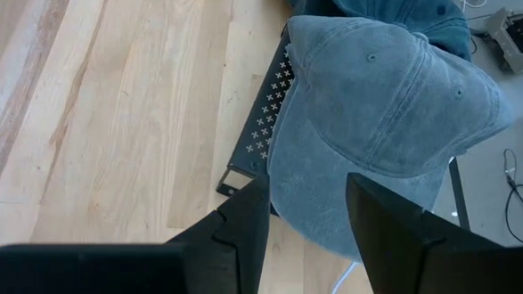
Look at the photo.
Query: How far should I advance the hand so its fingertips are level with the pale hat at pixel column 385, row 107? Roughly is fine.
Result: The pale hat at pixel column 385, row 107: 12 cm.
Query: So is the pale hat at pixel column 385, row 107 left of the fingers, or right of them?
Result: The pale hat at pixel column 385, row 107? right.
